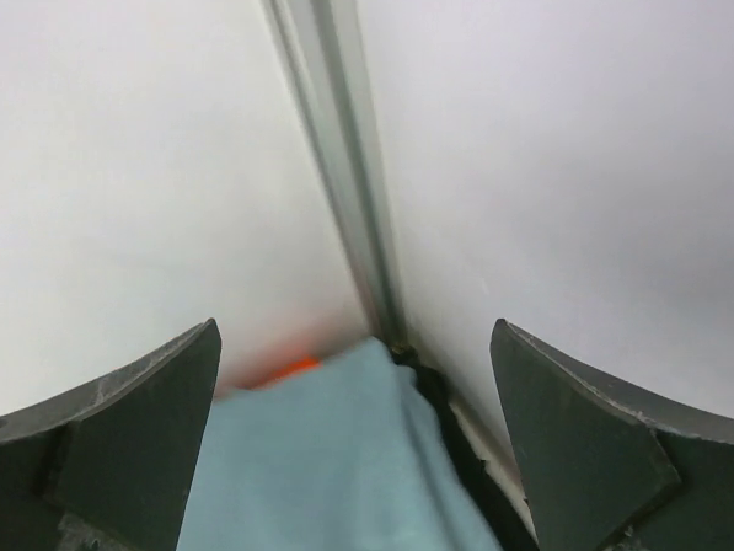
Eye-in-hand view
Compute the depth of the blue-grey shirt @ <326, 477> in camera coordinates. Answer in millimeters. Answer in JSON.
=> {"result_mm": 343}
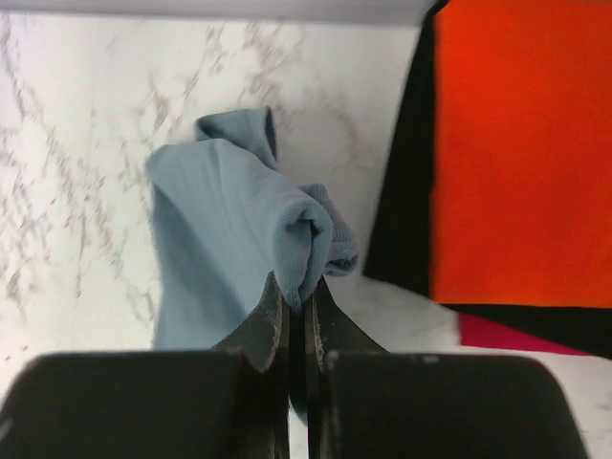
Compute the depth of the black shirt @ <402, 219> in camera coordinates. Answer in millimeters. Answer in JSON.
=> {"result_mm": 303}
